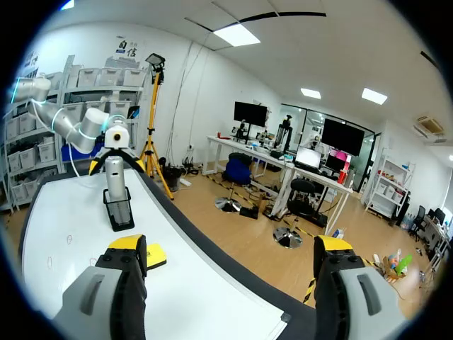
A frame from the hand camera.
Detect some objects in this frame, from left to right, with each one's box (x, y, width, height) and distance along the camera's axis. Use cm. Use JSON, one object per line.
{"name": "white storage bin", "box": [110, 101, 20, 17], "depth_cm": 131.3}
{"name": "white storage bin", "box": [123, 69, 23, 18], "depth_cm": 132.9}
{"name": "yellow tripod", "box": [140, 72, 34, 128], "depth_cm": 167.0}
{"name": "blue chair", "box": [215, 152, 37, 60], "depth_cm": 176.7}
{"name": "black monitor", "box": [234, 101, 34, 26], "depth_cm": 235.1}
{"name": "black round stool", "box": [273, 178, 42, 71], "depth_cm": 154.4}
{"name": "black monitor", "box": [321, 119, 44, 37], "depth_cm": 151.0}
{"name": "black monitor", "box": [325, 155, 20, 17], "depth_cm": 154.4}

